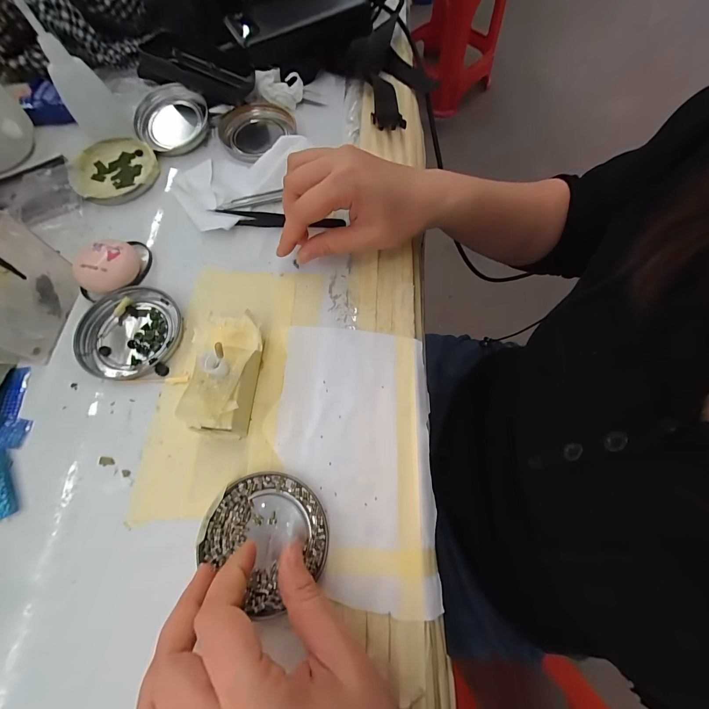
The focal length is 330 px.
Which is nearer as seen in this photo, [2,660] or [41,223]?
[2,660]

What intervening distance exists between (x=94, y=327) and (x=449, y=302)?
1.045 m

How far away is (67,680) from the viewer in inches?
7.35

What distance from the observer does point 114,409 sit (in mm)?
243

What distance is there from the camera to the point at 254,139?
0.356 metres

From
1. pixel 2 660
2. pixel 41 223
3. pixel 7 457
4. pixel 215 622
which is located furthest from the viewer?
pixel 41 223

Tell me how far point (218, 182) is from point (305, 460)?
10.81 inches

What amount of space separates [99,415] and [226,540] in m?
0.134

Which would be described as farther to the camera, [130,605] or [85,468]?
[85,468]

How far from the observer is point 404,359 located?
0.256m

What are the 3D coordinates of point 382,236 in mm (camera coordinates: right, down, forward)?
(22, -91, 249)

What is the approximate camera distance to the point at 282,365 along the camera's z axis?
0.254 m

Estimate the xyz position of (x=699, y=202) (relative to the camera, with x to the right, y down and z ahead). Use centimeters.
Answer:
(15.9, -7.0, 14.9)

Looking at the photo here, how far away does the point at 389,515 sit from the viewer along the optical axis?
0.706 ft

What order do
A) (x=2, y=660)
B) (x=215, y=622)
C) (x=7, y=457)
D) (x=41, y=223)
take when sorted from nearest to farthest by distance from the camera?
(x=215, y=622) < (x=2, y=660) < (x=7, y=457) < (x=41, y=223)

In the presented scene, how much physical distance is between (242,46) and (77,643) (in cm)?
51.2

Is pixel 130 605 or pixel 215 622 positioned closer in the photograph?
pixel 215 622

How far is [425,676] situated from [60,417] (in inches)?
11.63

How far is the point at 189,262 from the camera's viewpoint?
29.2cm

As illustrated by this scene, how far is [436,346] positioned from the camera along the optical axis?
0.446m

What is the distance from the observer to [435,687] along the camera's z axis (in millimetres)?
184

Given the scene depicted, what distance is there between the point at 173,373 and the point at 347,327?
0.140 meters

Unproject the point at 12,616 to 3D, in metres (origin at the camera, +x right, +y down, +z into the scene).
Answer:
(-0.209, 0.160, 0.199)
